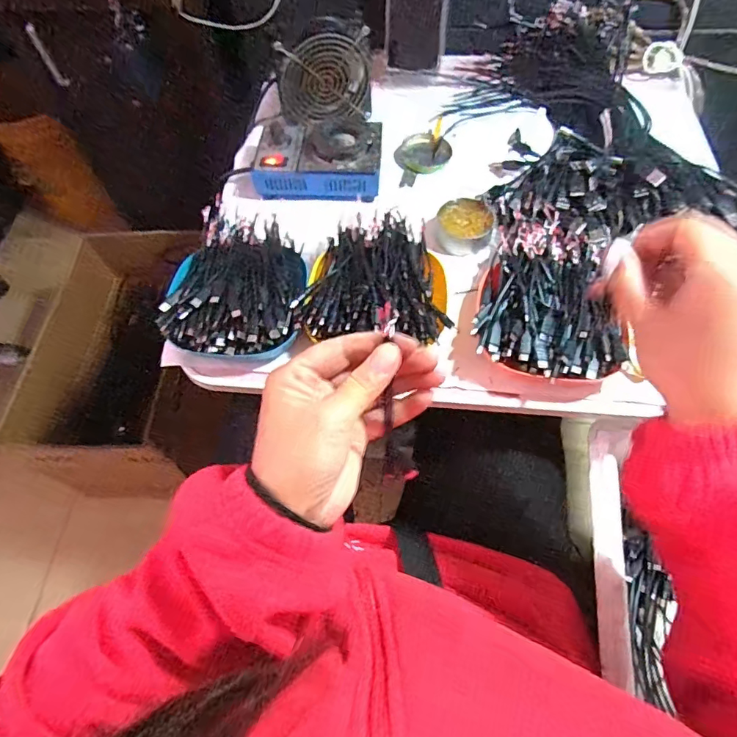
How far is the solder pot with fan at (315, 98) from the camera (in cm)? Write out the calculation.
Endpoints: (318, 18), (317, 200)
Real span ~ 21.7 cm
Span in pixels = sqrt((318 - 317)**2 + (200 - 18)**2) = 182 px
Focal length ~ 490 px
Depth = focal length * real span / span in pixels = 490 * 21.7 / 182 = 58.4 cm
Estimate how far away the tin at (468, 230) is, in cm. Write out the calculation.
Endpoints: (435, 221), (494, 221)
Real span ~ 6.6 cm
Span in pixels = 494 - 435 = 59 px
Depth = focal length * real span / span in pixels = 490 * 6.6 / 59 = 54.8 cm
